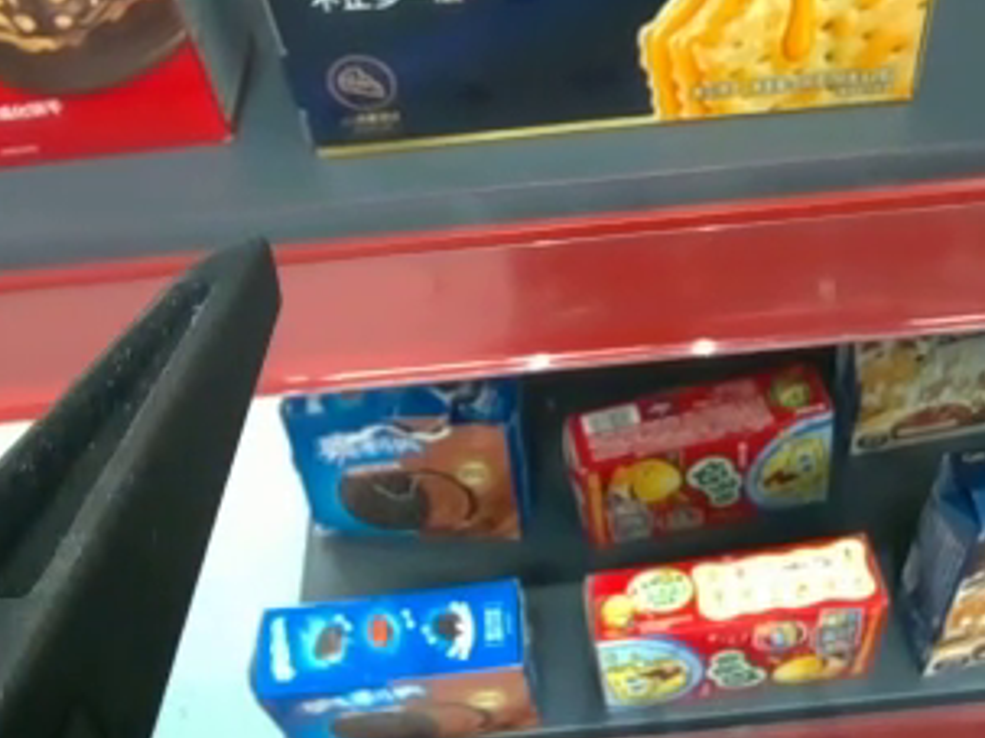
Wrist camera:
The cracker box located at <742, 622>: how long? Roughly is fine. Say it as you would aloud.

fourteen centimetres

